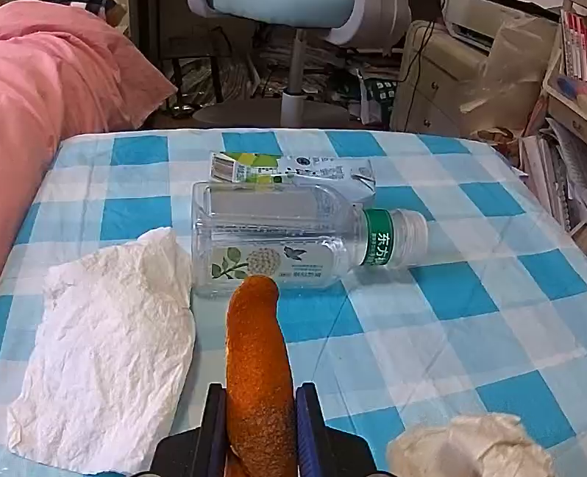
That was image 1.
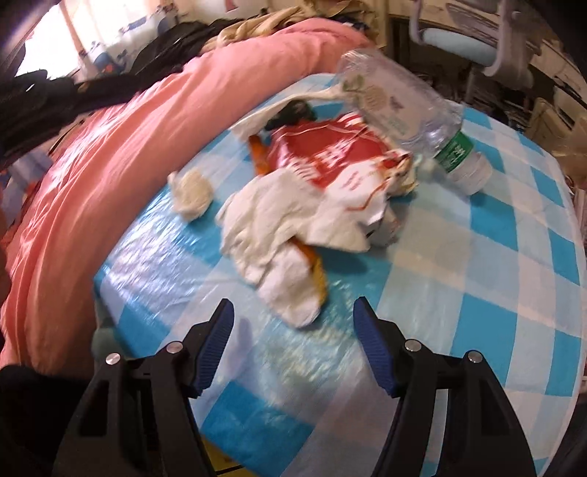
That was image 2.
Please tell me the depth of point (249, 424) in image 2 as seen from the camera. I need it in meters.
0.098 m.
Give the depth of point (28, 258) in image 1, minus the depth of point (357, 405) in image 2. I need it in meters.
0.191 m.
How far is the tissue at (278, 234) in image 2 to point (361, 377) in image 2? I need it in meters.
0.096 m.
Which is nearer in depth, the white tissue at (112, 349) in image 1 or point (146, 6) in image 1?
The white tissue at (112, 349) in image 1.
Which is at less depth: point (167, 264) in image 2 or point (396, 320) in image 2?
Point (396, 320) in image 2.
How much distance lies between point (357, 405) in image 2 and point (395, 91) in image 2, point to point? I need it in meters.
0.218 m.
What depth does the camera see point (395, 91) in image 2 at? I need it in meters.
0.135 m.
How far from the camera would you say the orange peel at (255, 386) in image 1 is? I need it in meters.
0.111 m.
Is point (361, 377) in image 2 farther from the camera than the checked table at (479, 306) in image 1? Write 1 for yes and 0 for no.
0
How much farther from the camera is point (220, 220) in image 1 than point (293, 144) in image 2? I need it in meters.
0.099 m.
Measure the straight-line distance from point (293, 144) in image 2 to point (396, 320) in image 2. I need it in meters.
0.150 m.
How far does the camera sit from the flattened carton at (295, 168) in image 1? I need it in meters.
0.348 m.
